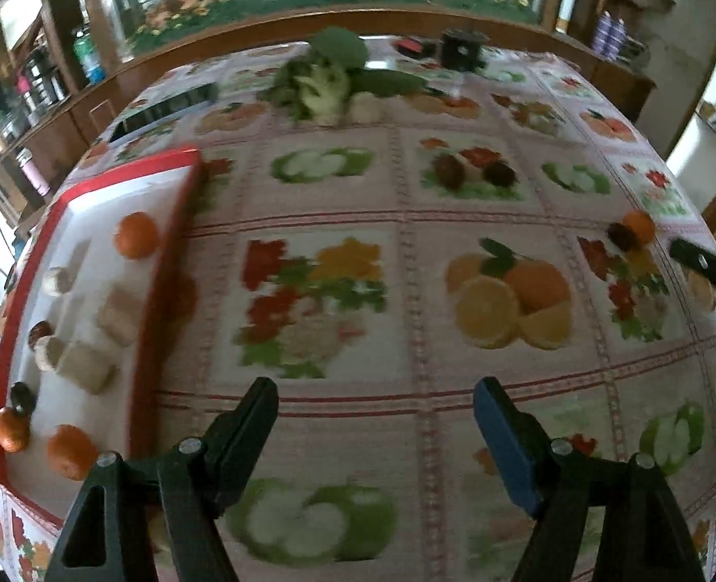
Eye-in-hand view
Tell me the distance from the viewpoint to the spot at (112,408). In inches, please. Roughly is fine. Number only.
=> 6
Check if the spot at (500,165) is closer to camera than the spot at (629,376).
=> No.
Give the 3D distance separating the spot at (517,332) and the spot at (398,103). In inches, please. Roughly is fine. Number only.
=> 10
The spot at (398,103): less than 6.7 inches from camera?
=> No.
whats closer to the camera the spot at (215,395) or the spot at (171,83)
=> spot at (215,395)
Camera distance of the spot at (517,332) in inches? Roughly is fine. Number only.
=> 6
